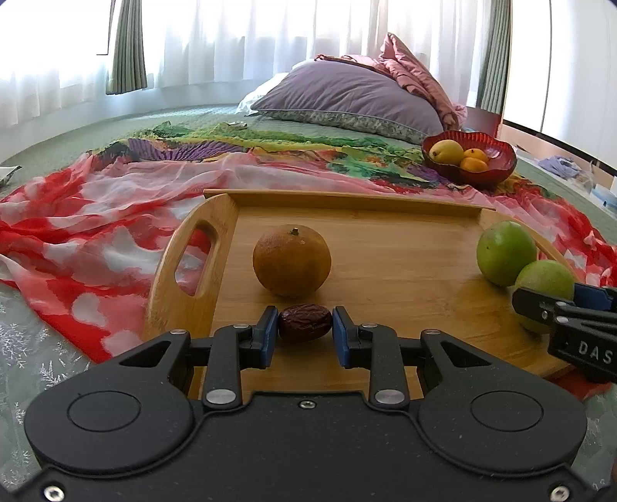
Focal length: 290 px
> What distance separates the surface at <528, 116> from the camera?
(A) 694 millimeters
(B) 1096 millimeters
B
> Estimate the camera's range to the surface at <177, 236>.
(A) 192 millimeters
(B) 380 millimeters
A
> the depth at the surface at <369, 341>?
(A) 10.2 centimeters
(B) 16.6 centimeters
A
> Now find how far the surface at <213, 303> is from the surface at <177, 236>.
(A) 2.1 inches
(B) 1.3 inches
A
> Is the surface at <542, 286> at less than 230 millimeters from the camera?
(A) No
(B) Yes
B
